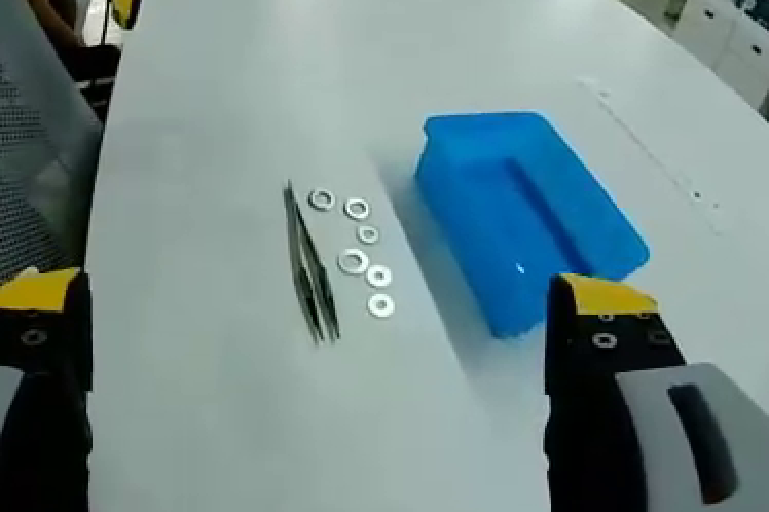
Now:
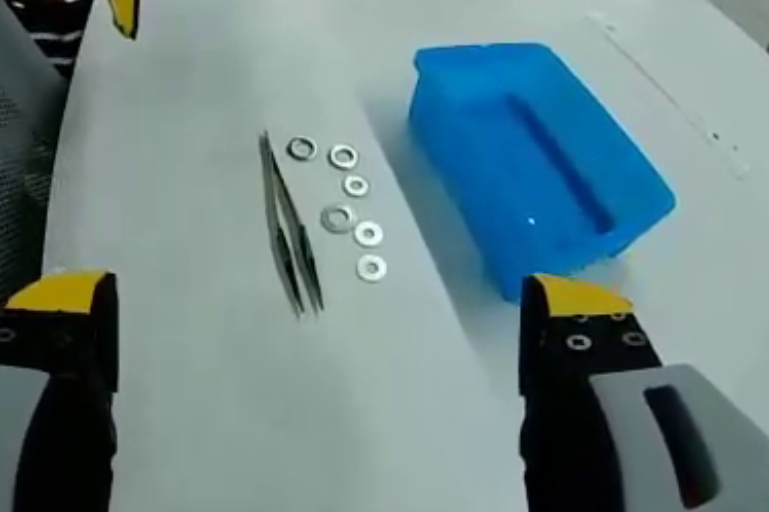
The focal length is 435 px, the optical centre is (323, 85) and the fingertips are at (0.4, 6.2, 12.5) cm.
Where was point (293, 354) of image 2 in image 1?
[305, 381]
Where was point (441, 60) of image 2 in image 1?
[447, 127]
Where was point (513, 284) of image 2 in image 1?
[505, 325]
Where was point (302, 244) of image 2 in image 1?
[321, 283]
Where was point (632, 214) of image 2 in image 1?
[609, 267]
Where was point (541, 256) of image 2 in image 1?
[530, 300]
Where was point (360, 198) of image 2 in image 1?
[372, 245]
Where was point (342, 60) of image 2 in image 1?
[356, 120]
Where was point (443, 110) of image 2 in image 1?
[447, 171]
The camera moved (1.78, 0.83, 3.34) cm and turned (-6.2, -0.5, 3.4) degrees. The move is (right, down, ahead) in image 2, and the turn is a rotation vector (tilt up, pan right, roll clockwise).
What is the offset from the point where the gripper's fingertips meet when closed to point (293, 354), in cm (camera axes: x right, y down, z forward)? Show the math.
In image 1: (305, 381)
Lens distortion: too large to triangulate
Depth: about 17.2 cm
Right of the camera: about -1.4 cm
Down from the camera: about 12.4 cm
Offset = (right, down, depth) - fingertips = (-1.4, 12.4, 17.2) - (0.4, 6.2, 12.5) = (-1.8, 6.2, 4.7) cm
Between the fingers? no
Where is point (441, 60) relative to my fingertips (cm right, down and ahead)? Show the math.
In image 1: (447, 127)
Lens distortion: too large to triangulate
Depth: about 28.4 cm
Right of the camera: about 7.9 cm
Down from the camera: about -1.6 cm
Offset = (right, down, depth) - fingertips = (7.9, -1.6, 28.4) - (0.4, 6.2, 12.5) = (7.5, -7.8, 15.9) cm
Between the fingers? no
